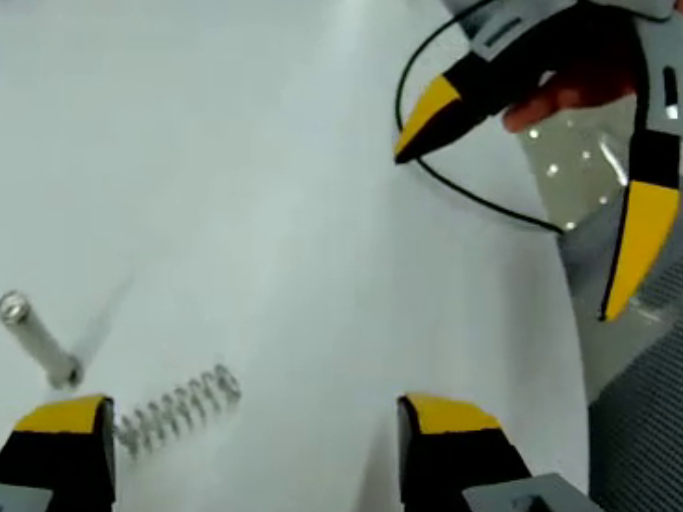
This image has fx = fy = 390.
Q1. Between the point at (x=255, y=167) and the table at (x=262, y=97), how much farther out is the latter?
A1. 6 centimeters.

Q2. What's the z-distance of the loose spring at (x=179, y=409) from the camera?
A2. 14 centimeters.

Q3. For the log: distance between the point at (x=451, y=412) and the bare pin at (x=36, y=340)?
A3. 13 centimeters.

Q4. Estimate the extra distance from the camera to the point at (x=97, y=25) compared with the point at (x=392, y=345).
A4. 17 centimeters.

Q5. please estimate depth for the bare pin at (x=36, y=340)
A5. 10 centimeters.

Q6. Tell me the distance from the viewpoint to the point at (x=451, y=412).
A6. 10 centimeters.

